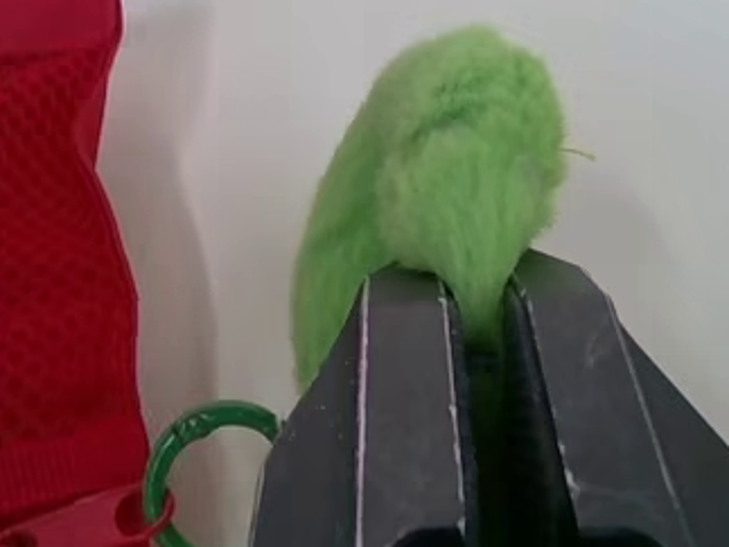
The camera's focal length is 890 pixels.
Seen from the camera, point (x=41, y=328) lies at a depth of 15 cm.
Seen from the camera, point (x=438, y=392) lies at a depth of 7 cm.
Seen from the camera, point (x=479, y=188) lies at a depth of 8 cm.
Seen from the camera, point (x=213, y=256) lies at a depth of 17 cm.
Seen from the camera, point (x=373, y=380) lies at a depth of 7 cm.
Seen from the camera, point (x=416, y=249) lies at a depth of 8 cm.
